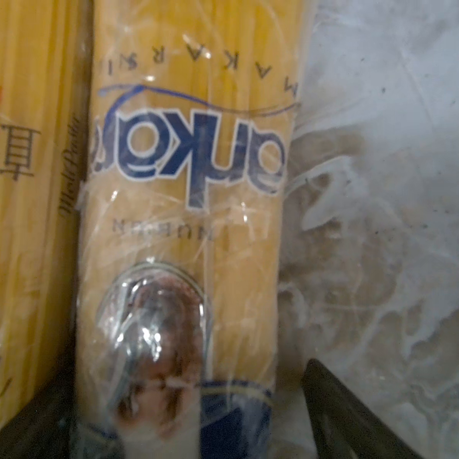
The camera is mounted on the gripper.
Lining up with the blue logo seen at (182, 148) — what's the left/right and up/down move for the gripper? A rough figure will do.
Just 0.00 m left and 0.07 m up.
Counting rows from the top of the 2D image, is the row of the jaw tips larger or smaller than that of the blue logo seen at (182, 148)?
The row number is larger for the jaw tips.
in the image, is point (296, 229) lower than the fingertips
No.
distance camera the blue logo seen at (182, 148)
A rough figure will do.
It's 0.07 m away.
